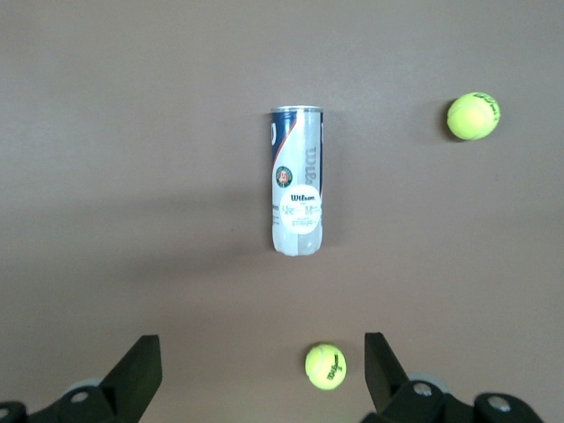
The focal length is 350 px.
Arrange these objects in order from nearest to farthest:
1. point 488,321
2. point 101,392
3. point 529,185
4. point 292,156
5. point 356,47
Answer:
point 101,392 → point 292,156 → point 356,47 → point 529,185 → point 488,321

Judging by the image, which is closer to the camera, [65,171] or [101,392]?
[101,392]

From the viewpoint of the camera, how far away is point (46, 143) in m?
0.543

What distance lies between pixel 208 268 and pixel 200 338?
13.0cm

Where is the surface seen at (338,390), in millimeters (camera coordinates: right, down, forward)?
(102, 324, 624)

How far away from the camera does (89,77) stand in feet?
1.720

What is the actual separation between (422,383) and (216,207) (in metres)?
0.483

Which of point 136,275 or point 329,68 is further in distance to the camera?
point 136,275

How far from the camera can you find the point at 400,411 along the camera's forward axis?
94 millimetres

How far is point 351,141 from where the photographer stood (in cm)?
54.0

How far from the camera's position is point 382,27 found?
507 mm

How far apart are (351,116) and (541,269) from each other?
1.362 ft

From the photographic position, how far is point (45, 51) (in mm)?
517

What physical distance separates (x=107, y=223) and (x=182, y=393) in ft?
1.097

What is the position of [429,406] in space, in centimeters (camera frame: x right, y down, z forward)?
(4.1, 5.5, 9.6)

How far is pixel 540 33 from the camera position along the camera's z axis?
50.6 centimetres

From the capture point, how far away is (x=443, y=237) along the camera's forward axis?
0.568 meters
